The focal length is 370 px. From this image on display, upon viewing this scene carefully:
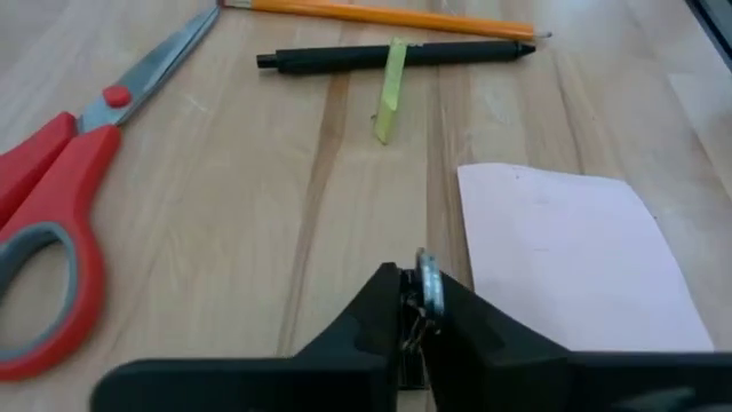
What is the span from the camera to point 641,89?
0.20m

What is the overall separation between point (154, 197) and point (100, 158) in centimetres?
2.6

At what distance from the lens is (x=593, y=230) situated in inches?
5.57

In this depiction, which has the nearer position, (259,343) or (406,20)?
(259,343)

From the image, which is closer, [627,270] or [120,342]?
[120,342]

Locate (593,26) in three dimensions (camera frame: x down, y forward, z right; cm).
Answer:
(-11.5, 22.9, 14.0)

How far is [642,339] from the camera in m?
0.12

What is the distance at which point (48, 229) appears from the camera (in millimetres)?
120

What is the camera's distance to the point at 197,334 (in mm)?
115

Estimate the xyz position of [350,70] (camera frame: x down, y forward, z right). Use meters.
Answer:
(-0.070, 0.184, -0.009)

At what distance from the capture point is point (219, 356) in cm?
11.3

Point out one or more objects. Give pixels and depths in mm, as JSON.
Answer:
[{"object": "small silvery metal clip", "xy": [429, 280], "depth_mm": 90}]

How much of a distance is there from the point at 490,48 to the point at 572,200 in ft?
0.31

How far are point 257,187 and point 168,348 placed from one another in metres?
0.06

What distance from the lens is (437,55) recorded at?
18.9 centimetres

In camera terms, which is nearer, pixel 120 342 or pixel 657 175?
pixel 120 342

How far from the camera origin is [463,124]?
6.86 inches

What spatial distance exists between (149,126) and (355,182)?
9.0cm
